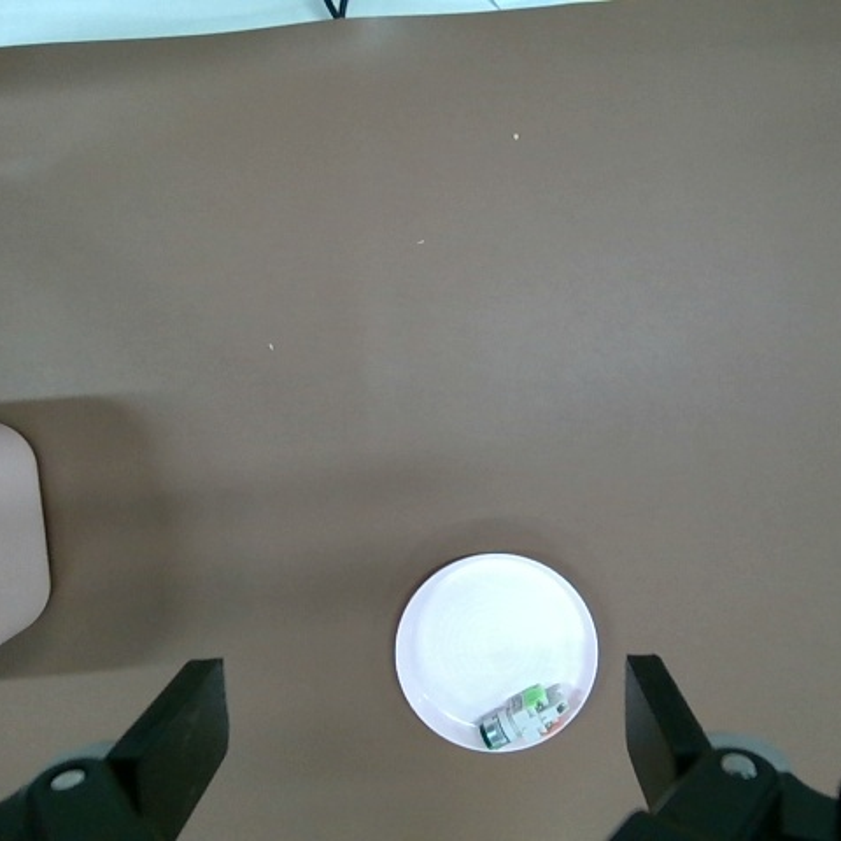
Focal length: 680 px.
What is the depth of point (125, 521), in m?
0.630
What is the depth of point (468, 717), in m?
0.624
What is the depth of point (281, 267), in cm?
62.0
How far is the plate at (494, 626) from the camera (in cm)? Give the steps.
Physical span ≈ 18.3 cm
Edges: (396, 653), (596, 653)
Span in the image = 596 − 396 = 200 px
Distance from the camera = focal length × physical span ÷ span in the image = 680 × 18.3 ÷ 200 = 62.2 cm
